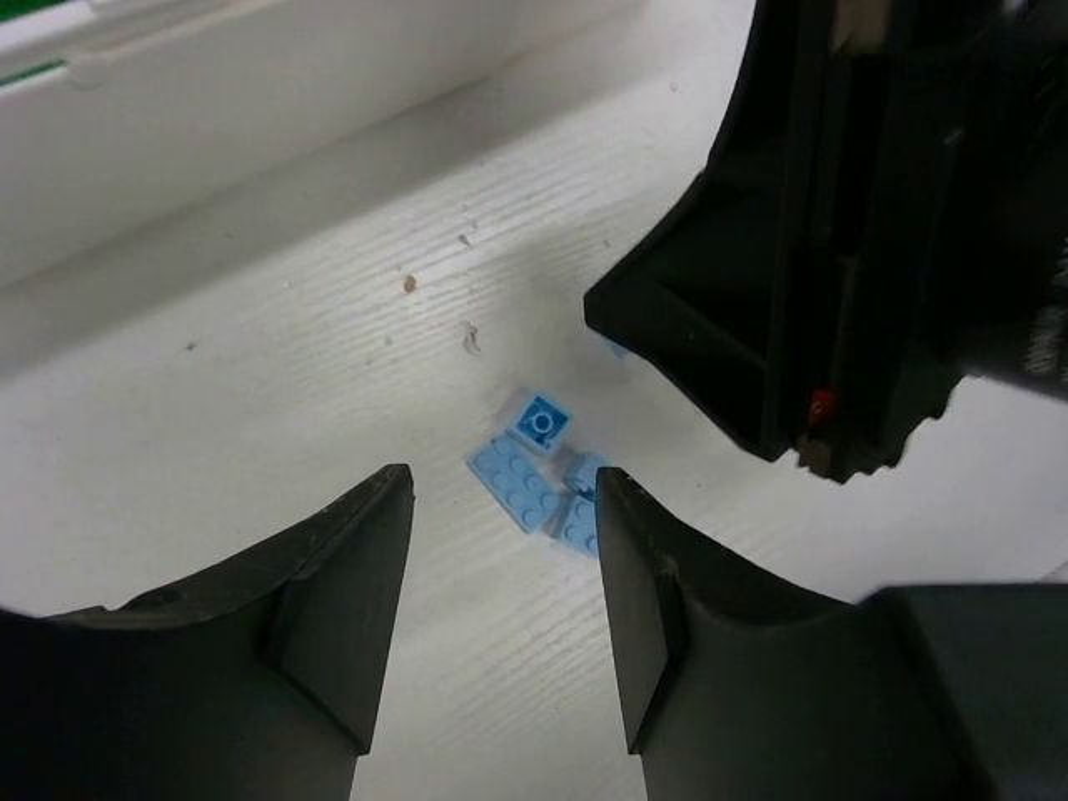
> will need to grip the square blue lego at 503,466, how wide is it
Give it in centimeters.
1.6 cm
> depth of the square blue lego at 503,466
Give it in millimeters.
214 mm
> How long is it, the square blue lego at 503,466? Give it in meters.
0.031 m
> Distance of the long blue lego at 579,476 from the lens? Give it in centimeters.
20.9 cm
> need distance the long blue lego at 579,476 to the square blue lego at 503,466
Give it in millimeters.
25 mm
